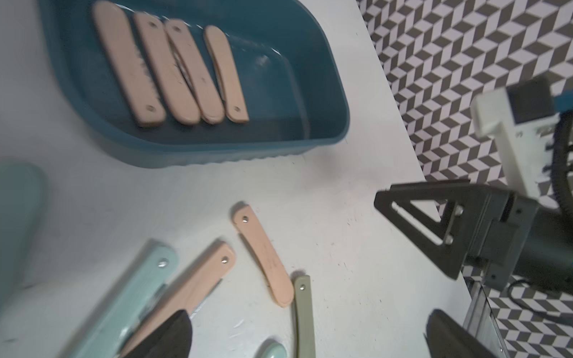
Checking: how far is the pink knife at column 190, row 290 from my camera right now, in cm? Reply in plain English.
In this image, the depth of the pink knife at column 190, row 290 is roughly 19 cm.
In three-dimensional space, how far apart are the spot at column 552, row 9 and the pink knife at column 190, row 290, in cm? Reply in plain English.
The Euclidean distance from the spot at column 552, row 9 to the pink knife at column 190, row 290 measures 66 cm.
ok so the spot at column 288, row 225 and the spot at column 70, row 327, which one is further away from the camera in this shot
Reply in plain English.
Of the spot at column 288, row 225 and the spot at column 70, row 327, the camera is farther from the spot at column 288, row 225.
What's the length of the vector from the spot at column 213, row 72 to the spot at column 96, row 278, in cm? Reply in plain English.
Going straight from the spot at column 213, row 72 to the spot at column 96, row 278 covers 20 cm.
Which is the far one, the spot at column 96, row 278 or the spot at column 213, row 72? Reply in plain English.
Depth comparison of the spot at column 96, row 278 and the spot at column 213, row 72: the farther is the spot at column 213, row 72.
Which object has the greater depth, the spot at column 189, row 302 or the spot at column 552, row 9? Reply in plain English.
Seen from the camera, of the spot at column 189, row 302 and the spot at column 552, row 9 the further one is the spot at column 552, row 9.
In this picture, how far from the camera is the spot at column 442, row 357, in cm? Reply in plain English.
The distance between the lens and the spot at column 442, row 357 is 8 cm.
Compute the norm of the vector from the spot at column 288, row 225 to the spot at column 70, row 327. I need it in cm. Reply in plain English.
The vector from the spot at column 288, row 225 to the spot at column 70, row 327 has a length of 18 cm.
